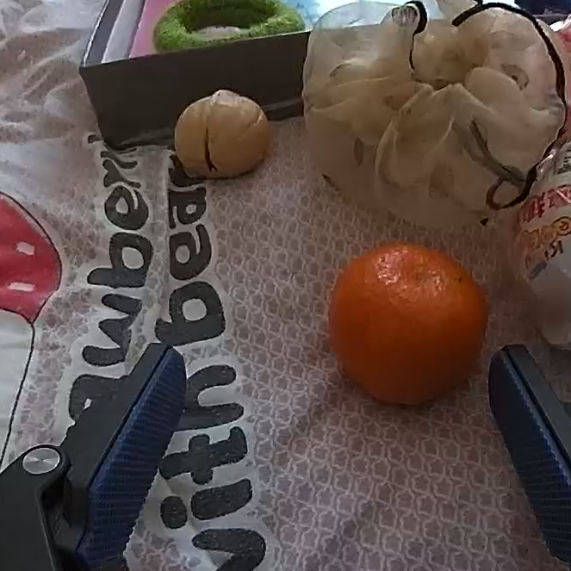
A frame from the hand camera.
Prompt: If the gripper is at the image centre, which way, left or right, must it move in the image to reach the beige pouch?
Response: Right

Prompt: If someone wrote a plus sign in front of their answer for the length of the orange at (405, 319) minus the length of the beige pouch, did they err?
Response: Yes

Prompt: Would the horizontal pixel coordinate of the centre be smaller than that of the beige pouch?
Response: Yes

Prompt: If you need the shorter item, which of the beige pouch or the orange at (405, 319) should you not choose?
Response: The beige pouch

